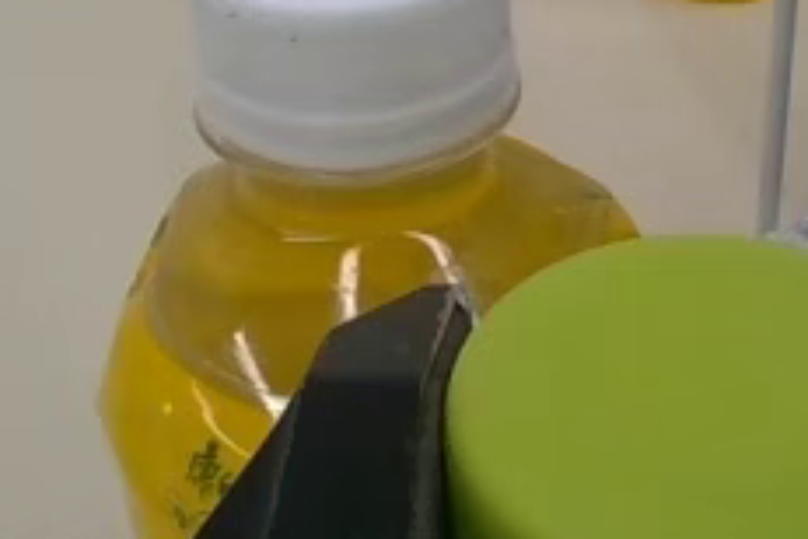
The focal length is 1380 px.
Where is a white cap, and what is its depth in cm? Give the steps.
Position in the image: (351, 1)
Opposite edges: (192, 34), (507, 17)
Apparent size = √((507 - 192)² + (34 - 17)²) = 315 px
True size ≈ 2.8 cm
Distance from the camera = focal length × true size / apparent size = 1380 × 2.8 / 315 = 12.3 cm
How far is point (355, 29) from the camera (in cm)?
11.6
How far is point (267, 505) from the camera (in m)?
0.073
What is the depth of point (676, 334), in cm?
8.0
